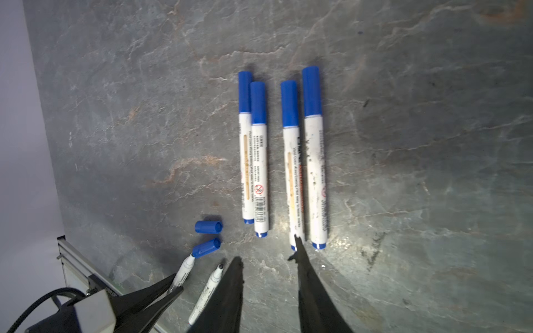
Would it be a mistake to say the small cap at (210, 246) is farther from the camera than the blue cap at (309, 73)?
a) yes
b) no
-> b
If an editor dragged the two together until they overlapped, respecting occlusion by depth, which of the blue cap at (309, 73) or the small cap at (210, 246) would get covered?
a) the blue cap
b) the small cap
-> b
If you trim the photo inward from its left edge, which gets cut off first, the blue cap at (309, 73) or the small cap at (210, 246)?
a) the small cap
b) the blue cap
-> a
